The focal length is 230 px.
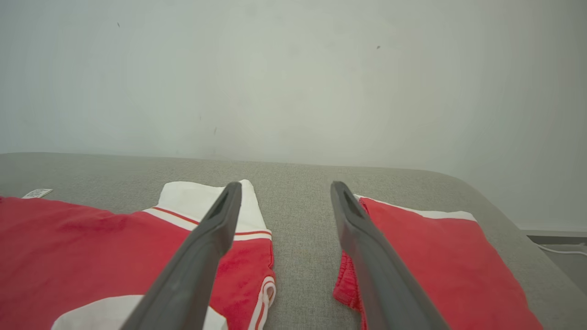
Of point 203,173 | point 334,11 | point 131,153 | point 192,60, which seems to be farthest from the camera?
point 131,153

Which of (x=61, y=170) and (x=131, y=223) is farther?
(x=61, y=170)

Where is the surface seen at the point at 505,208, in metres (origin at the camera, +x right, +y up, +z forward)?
(0.586, -0.125, 0.598)

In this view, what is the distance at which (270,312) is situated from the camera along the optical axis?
0.583 ft

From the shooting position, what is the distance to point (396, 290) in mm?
60

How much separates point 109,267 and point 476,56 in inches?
26.21

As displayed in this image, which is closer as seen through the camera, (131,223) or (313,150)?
(131,223)

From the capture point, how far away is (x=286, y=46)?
0.464 meters

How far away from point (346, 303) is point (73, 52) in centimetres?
74.5

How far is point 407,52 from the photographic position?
0.450 meters

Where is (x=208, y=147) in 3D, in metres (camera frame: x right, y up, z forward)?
(-0.218, 0.042, 0.589)

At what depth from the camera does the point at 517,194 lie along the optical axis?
1.885ft

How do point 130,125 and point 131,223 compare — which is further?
point 130,125

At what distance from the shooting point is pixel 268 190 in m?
0.322

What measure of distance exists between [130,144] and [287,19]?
516 mm

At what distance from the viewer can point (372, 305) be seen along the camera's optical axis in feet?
0.205

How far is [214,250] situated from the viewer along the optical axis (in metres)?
0.076

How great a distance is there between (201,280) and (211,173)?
31.8 centimetres

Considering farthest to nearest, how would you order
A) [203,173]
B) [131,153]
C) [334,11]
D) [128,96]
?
[131,153] > [128,96] > [334,11] > [203,173]

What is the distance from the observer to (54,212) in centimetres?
25.6

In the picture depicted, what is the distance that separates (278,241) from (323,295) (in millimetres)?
70

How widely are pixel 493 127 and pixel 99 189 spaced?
2.511 feet

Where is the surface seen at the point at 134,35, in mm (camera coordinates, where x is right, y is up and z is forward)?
(-343, 279, 476)
